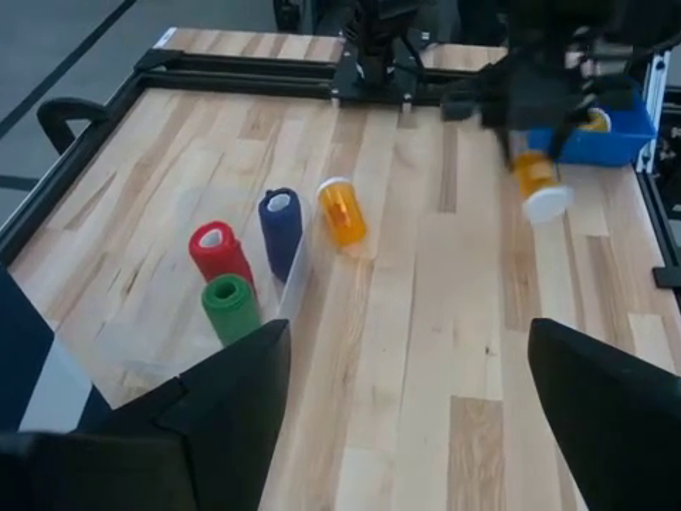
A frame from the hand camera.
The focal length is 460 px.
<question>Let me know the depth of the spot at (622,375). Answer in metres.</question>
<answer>0.072</answer>
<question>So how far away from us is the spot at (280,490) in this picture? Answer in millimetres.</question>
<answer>381</answer>
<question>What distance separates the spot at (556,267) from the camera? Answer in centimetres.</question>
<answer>50.5</answer>
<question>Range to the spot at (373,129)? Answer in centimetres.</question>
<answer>68.4</answer>
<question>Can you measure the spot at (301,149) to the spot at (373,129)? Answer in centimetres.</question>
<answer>11.4</answer>
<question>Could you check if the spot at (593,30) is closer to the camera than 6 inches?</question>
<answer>Nope.</answer>
